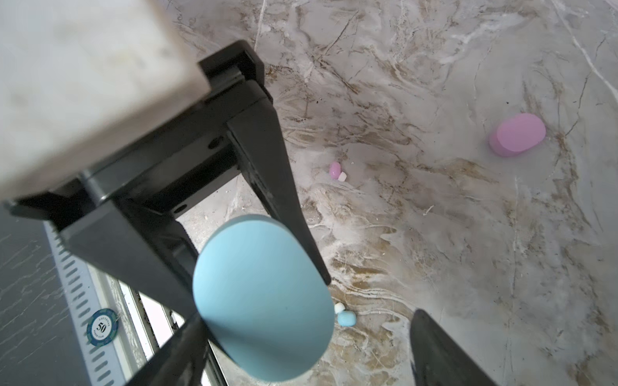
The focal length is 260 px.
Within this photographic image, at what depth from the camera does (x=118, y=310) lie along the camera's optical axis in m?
0.342

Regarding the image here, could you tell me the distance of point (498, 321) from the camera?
301mm

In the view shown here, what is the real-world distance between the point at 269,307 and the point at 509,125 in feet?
1.204

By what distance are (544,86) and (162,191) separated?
474 millimetres

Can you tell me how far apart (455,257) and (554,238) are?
0.388 ft

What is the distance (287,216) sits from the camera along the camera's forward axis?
0.108 metres

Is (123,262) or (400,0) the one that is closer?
(123,262)

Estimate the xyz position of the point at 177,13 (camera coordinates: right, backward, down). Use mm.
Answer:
(-227, -437, -292)

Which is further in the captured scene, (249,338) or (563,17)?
(563,17)

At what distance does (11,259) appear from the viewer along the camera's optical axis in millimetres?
370

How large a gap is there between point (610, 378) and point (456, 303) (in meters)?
0.158

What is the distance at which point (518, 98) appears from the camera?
0.350 meters

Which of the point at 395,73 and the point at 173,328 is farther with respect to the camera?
the point at 395,73

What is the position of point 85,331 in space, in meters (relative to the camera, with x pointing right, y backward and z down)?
(-0.280, -0.340, 0.162)

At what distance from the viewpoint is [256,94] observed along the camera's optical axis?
0.102 metres

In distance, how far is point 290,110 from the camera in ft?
1.245

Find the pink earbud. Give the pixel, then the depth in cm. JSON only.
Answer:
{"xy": [335, 170], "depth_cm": 34.0}

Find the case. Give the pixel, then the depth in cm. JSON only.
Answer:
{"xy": [265, 300], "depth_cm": 9.3}

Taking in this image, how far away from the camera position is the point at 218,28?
422 mm

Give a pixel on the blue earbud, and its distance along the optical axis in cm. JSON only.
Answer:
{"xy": [345, 317], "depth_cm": 30.7}
